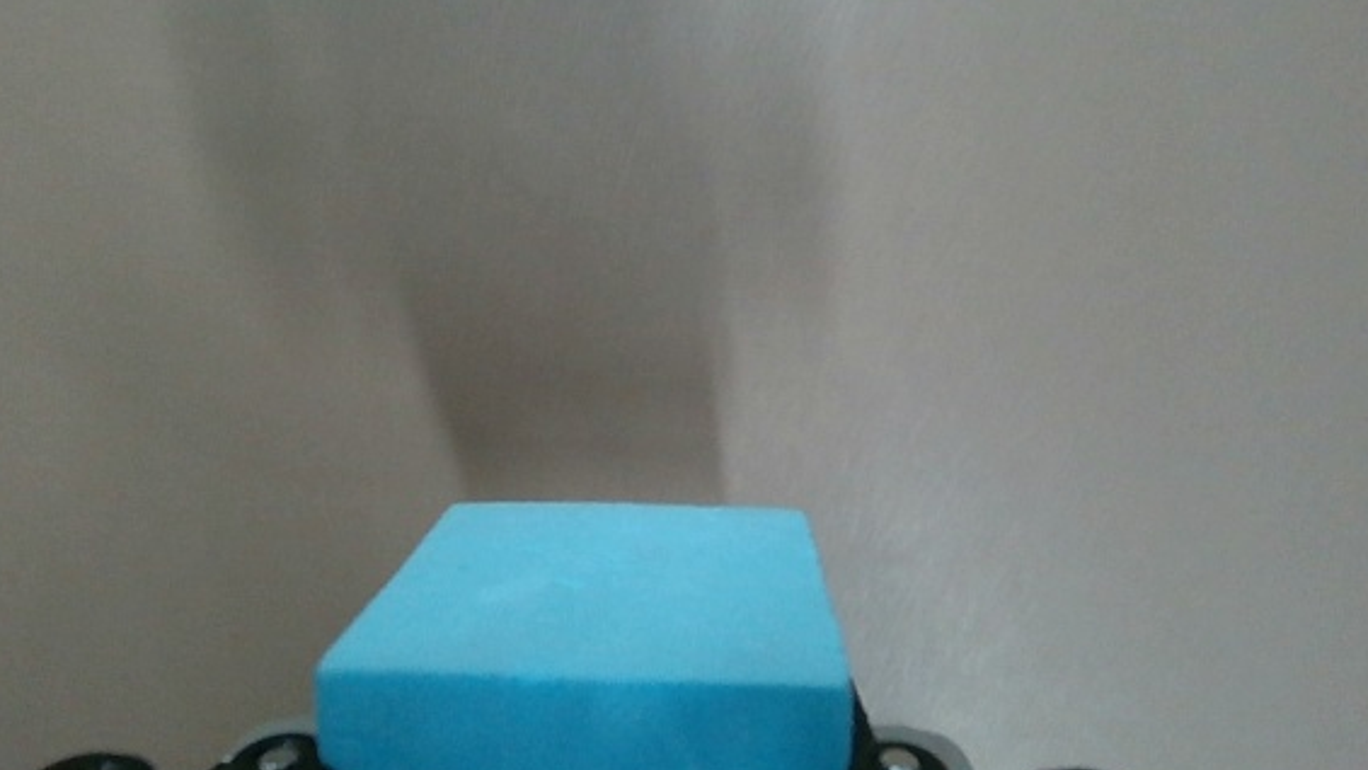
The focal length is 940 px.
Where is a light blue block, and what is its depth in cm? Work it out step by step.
Pixel: (587, 710)
Opposite edges: (318, 710), (851, 710)
Span in the image = 851 − 318 = 533 px
True span ≈ 6.1 cm
Depth = focal length × true span ÷ span in the image = 940 × 6.1 ÷ 533 = 10.8 cm
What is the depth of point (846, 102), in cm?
21.4
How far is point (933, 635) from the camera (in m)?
0.235
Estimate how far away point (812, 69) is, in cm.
21.3
